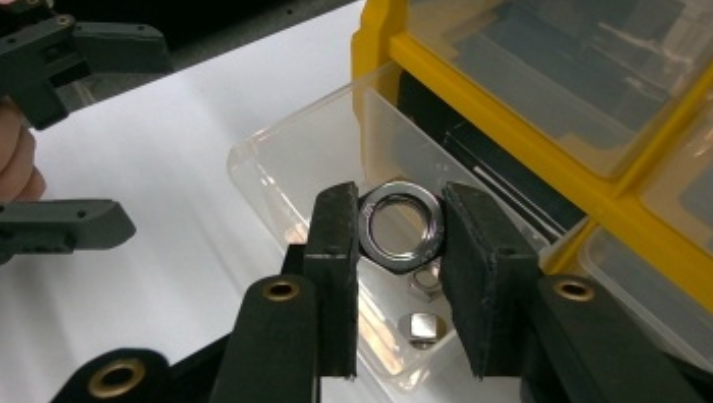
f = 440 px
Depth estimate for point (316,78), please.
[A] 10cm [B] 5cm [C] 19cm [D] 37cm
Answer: [D] 37cm
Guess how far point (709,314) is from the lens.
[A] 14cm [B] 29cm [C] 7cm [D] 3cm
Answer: [A] 14cm
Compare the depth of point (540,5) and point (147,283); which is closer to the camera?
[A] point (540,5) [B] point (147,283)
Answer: [A] point (540,5)
